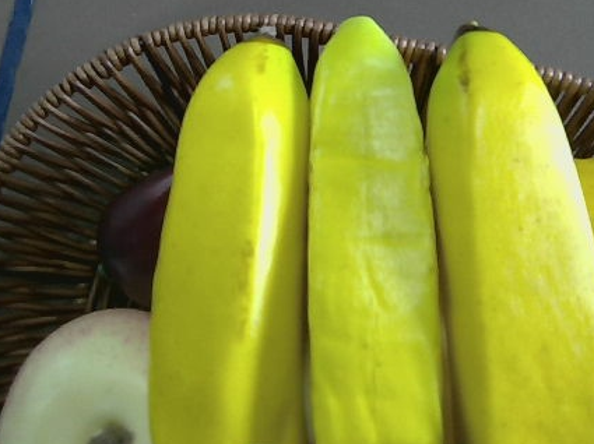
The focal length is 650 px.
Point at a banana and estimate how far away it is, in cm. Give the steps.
Pixel: (523, 295)
Opposite edges: (440, 259), (593, 243)
Span in the image = √((593 - 440)² + (259 - 243)²) = 154 px
Physical span ≈ 3.5 cm
Depth = focal length × physical span / span in the image = 650 × 3.5 / 154 = 14.8 cm
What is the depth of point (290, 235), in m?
0.166
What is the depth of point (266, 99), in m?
0.177
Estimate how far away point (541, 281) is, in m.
0.144
